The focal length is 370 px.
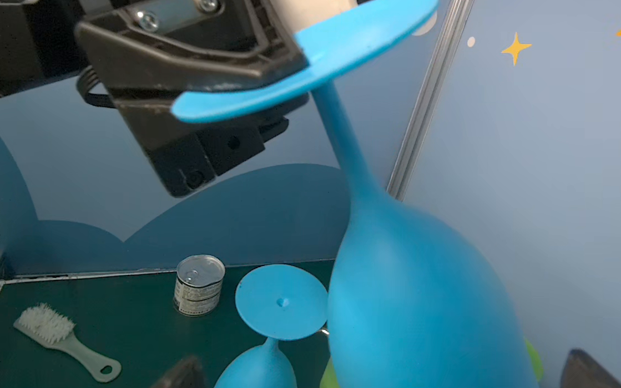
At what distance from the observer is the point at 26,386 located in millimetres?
563

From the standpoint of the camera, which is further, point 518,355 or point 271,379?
point 271,379

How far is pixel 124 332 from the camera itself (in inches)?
25.56

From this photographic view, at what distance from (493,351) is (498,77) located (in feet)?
2.112

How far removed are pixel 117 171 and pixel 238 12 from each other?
0.653 m

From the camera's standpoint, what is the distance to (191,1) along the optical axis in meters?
0.141

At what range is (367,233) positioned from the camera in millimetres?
126

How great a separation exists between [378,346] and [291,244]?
0.780 meters

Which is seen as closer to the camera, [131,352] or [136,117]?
[136,117]

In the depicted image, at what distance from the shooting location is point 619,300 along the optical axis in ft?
1.482

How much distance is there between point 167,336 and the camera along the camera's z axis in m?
0.656

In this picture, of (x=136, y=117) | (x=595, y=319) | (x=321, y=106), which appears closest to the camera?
(x=321, y=106)

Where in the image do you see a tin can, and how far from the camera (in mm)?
[198,283], 679 mm

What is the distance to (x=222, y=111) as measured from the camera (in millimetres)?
100

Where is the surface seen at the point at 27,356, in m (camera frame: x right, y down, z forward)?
(-0.368, 0.199, 0.596)

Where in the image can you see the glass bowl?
[433,361]

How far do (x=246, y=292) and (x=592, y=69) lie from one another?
0.548m

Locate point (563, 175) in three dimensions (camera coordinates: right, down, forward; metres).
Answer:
(0.392, -0.026, 0.521)

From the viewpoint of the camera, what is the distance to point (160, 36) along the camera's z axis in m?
0.132
